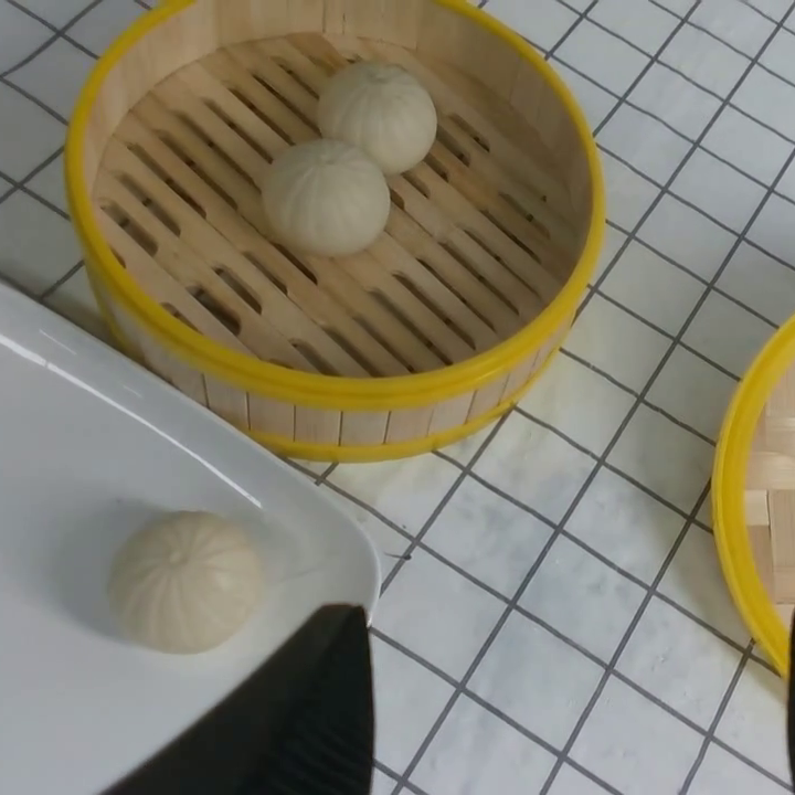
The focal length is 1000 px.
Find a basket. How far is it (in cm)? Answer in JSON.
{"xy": [361, 354], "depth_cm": 42.3}
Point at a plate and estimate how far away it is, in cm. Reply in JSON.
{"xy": [8, 445], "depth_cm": 39.6}
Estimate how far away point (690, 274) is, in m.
0.506
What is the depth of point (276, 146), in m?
0.460
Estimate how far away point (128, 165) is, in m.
0.438
